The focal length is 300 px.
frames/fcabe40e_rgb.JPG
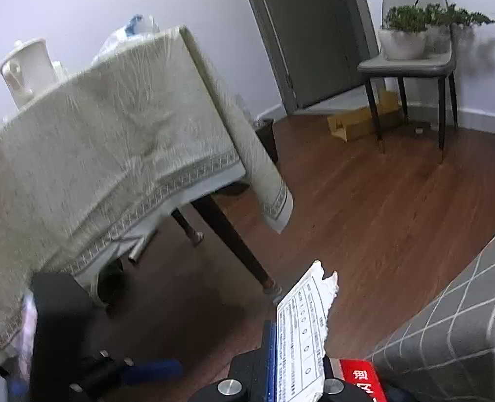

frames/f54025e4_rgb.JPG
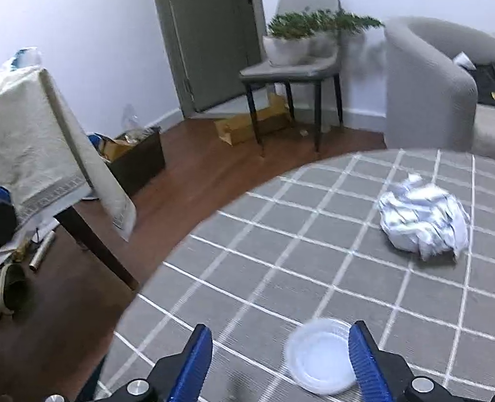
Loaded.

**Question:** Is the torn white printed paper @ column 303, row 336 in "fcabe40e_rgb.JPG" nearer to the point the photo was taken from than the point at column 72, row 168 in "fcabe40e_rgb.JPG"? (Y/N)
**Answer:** Y.

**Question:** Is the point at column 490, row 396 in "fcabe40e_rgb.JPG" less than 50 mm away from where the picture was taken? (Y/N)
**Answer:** N.

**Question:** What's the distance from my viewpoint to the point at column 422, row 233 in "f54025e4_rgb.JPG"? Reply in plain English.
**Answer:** Its depth is about 157 mm.

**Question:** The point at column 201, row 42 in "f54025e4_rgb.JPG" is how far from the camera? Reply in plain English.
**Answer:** Roughly 2191 mm.

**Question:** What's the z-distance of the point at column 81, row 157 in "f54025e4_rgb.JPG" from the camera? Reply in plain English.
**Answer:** 548 mm, roughly.

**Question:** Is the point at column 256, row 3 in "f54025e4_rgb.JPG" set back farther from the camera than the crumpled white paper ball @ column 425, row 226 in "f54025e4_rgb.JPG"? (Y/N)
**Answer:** Y.

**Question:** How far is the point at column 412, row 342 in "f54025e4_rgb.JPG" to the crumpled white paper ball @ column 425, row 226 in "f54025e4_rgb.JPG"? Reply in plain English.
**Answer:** I'd say 70 mm.

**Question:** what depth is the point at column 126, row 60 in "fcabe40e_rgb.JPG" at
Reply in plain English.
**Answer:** The depth is 395 mm.

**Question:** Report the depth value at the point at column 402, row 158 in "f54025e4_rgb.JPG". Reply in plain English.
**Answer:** Somewhere near 279 mm.

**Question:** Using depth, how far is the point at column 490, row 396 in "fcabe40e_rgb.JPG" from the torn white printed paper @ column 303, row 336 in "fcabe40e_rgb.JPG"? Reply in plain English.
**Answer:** I get 110 mm.

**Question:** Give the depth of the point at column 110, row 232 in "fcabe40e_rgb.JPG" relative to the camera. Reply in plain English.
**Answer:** Somewhere near 429 mm.

